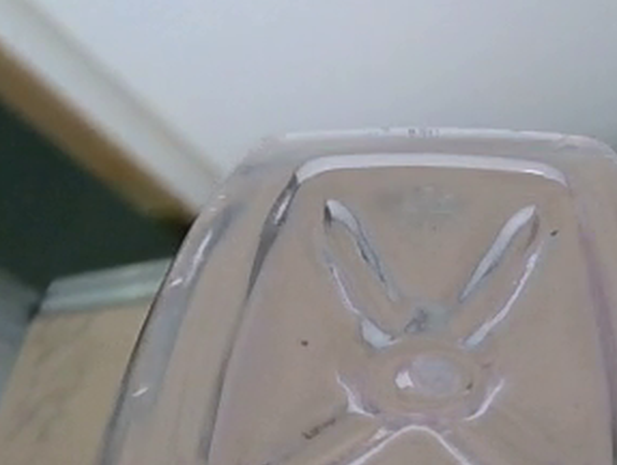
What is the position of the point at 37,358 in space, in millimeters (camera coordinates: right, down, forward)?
(-272, 129, 892)

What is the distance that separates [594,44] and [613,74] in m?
0.033

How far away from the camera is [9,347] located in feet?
3.184

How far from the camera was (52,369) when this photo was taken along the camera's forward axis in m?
0.867

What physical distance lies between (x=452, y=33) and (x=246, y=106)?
0.205 metres

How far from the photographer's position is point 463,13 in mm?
581

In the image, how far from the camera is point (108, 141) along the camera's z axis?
81.3cm

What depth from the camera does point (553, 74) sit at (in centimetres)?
60.5

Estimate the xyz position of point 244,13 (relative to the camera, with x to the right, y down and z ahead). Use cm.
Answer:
(-4.5, -15.8, 63.9)

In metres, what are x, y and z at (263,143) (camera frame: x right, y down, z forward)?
(-0.037, -0.077, 0.765)

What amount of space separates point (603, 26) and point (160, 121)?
0.396 m

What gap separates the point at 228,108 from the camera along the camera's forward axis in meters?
0.738

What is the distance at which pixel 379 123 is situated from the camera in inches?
27.71

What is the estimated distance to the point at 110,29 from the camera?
69.3 centimetres

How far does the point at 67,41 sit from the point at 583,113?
413 mm

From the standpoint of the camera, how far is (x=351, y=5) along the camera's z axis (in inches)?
23.76
